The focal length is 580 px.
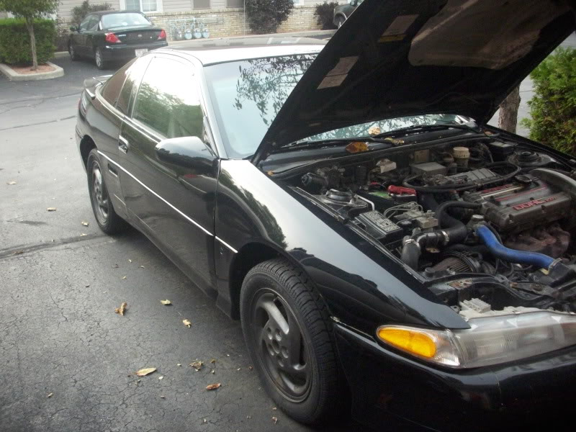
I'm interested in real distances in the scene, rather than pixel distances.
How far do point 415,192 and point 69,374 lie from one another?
2258 mm

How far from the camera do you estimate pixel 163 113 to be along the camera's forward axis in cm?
393

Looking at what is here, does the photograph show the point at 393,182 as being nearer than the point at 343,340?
No

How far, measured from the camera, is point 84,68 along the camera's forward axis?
16984 millimetres

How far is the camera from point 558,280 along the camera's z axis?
2555 mm

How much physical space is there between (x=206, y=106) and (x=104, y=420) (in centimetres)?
182

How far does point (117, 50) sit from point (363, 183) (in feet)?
48.1

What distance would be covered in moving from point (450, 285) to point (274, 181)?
41.1 inches

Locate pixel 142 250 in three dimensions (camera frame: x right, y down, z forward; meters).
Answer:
(-1.25, 0.30, 4.96)

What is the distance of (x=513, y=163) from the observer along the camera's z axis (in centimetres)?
383

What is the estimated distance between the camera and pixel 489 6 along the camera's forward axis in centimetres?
299

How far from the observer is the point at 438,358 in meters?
2.14

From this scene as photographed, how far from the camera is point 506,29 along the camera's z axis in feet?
11.0

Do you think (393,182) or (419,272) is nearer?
(419,272)

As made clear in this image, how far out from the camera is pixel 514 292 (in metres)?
2.44

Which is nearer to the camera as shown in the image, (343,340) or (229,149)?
(343,340)

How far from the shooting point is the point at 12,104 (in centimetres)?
1200

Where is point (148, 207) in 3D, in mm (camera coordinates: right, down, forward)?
(-967, -62, 4004)

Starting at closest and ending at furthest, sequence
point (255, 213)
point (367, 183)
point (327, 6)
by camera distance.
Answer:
point (255, 213), point (367, 183), point (327, 6)

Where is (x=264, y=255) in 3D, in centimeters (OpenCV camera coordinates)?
(-12, 21, 300)

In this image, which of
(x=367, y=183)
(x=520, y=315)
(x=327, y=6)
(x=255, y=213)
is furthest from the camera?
(x=327, y=6)

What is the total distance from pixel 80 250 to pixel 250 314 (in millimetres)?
2502

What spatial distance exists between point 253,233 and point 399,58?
1.38 m
